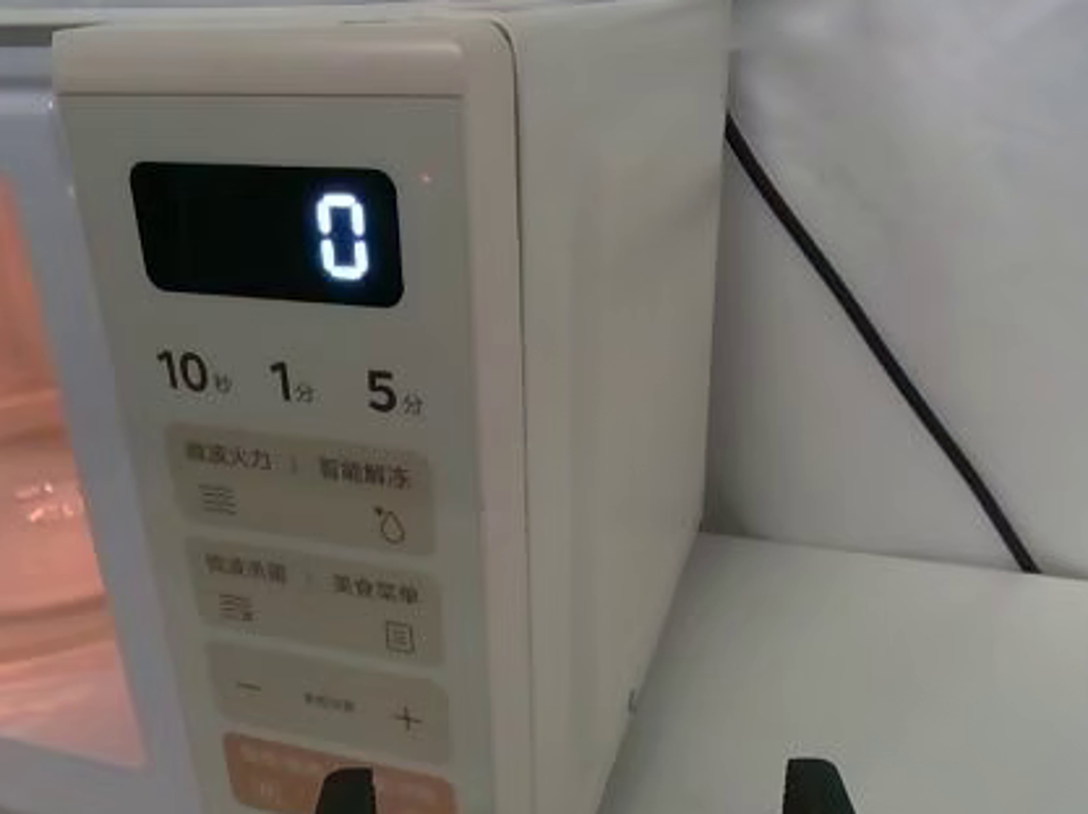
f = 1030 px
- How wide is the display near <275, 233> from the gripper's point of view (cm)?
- 2.3 cm
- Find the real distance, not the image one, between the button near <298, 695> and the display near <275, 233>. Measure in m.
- 0.103 m
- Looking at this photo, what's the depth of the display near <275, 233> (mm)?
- 181 mm
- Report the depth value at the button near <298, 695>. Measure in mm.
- 228 mm
